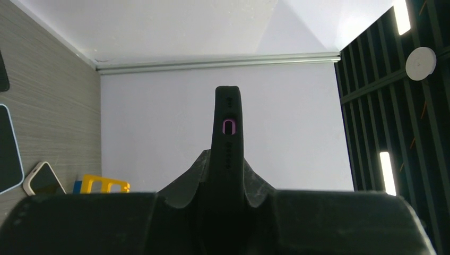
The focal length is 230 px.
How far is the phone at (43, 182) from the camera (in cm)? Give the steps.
True span ≈ 7.4 cm
Edge pixels: (26, 192), (55, 176)
Span in pixels = √((55 - 26)² + (192 - 176)²) = 33 px
Distance = focal length · true span / span in pixels = 230 · 7.4 / 33 = 51.6 cm
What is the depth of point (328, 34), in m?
0.790
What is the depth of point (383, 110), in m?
2.148
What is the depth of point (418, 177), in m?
1.929
